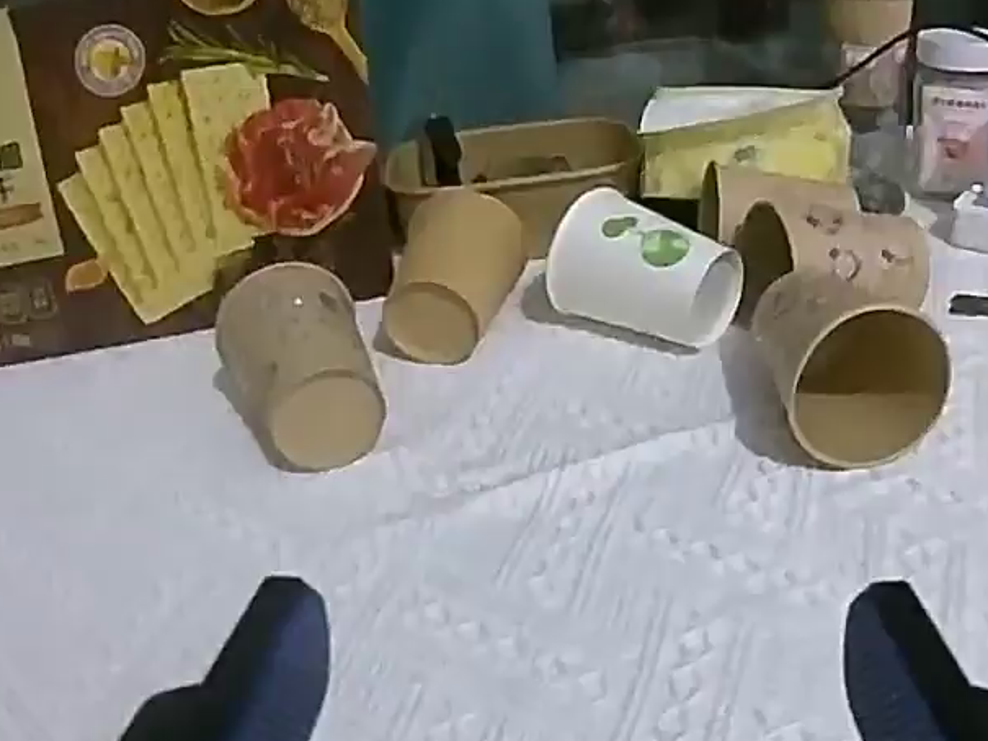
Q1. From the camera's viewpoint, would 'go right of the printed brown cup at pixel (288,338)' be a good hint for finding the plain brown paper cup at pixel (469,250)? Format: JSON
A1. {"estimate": "yes"}

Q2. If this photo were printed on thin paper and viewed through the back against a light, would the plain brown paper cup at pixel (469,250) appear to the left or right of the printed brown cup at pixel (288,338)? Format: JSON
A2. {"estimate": "left"}

